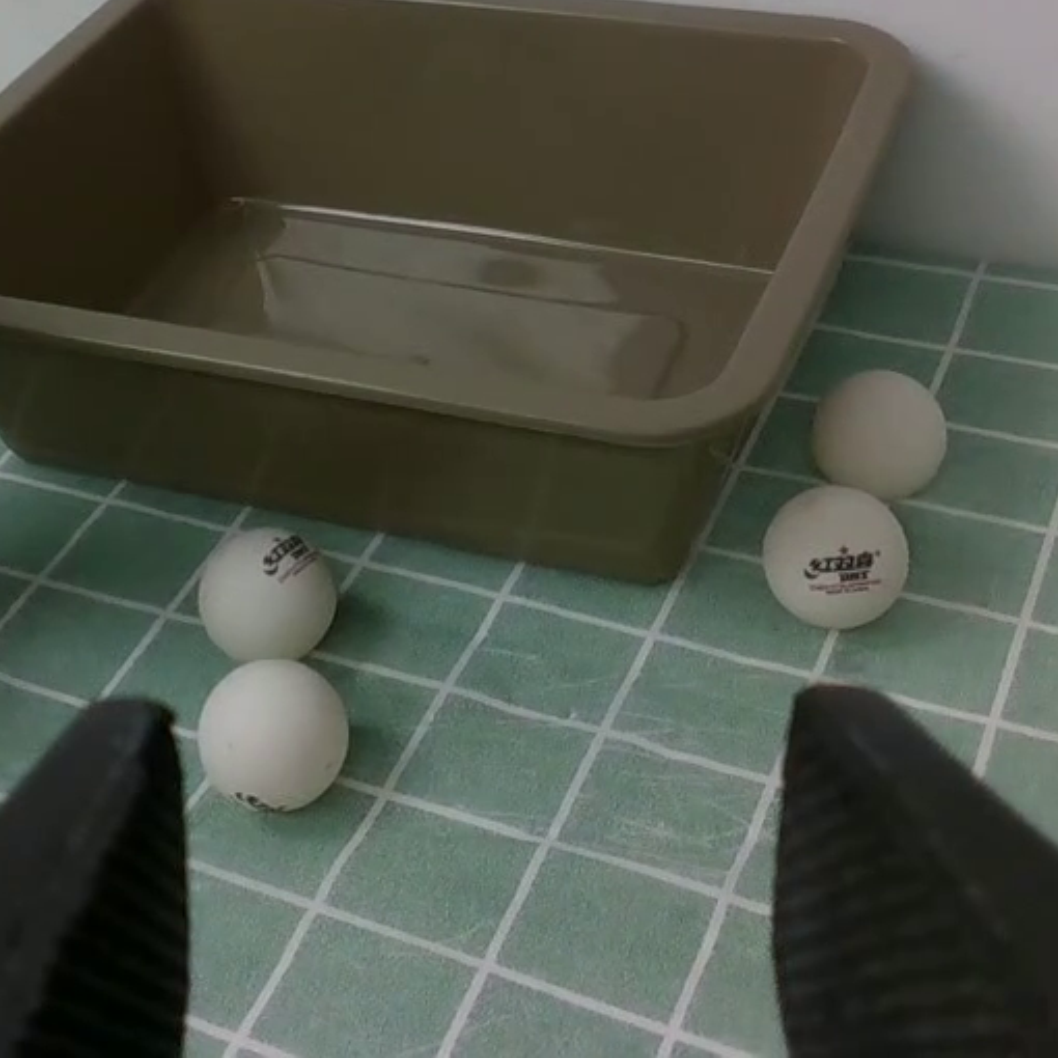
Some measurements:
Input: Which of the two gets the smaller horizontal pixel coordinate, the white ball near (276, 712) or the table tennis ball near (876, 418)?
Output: the white ball
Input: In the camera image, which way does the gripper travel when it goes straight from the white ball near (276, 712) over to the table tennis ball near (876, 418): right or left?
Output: right
